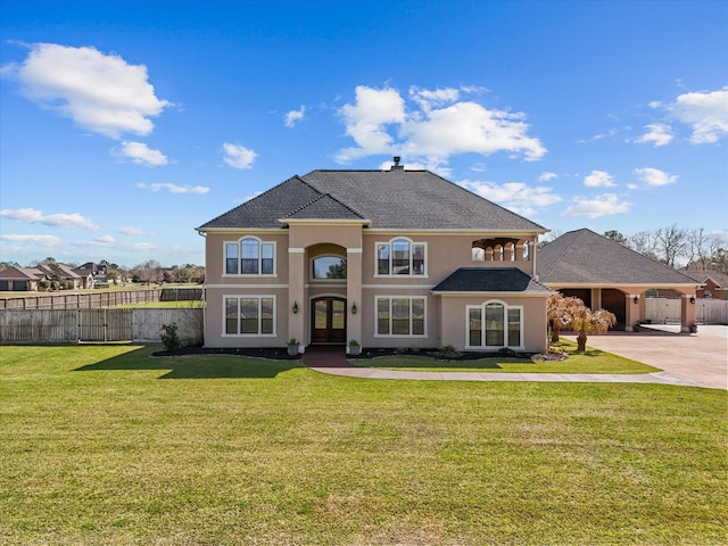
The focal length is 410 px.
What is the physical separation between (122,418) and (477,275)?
48.4 ft

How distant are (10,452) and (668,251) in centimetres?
8014

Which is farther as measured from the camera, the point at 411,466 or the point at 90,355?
the point at 90,355

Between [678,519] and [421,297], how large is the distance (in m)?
13.8

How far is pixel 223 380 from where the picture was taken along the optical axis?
1326 centimetres

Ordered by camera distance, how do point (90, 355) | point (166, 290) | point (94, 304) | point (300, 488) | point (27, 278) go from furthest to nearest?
point (27, 278)
point (166, 290)
point (94, 304)
point (90, 355)
point (300, 488)

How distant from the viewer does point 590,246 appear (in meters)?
30.2

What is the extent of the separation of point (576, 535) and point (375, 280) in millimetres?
14495

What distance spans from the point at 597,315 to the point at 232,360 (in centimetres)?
1624

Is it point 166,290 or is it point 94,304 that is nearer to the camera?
point 94,304

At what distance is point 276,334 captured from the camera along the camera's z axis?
755 inches

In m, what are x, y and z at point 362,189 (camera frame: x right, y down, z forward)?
(-0.09, -4.49, 21.78)

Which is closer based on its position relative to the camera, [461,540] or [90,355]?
[461,540]

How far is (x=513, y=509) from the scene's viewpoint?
19.0 ft

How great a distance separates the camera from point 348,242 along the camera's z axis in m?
18.0

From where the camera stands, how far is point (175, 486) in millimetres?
6375

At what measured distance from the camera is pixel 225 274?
19.3 metres

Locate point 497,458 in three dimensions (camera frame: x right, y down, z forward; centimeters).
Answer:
(245, 340, 742)

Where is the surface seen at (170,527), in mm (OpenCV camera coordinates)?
(-2552, 3346, 5336)

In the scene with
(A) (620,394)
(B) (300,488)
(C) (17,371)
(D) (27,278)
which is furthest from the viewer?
(D) (27,278)

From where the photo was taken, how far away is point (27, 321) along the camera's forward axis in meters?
21.4

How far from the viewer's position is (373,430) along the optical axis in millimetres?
8805

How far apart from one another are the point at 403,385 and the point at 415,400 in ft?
5.87
